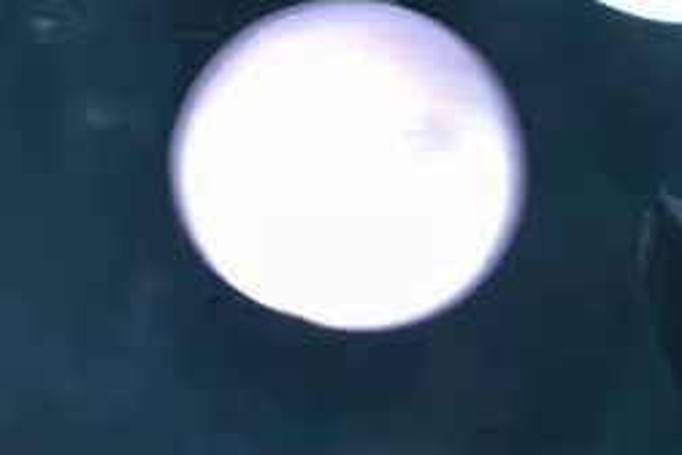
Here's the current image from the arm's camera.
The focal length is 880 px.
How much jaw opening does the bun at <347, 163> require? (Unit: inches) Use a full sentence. Measured across, the bun at <347, 163> comes to 2.8 inches.
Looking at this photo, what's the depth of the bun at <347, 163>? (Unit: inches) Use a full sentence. From the viewpoint of this photo, the bun at <347, 163> is 6.6 inches away.
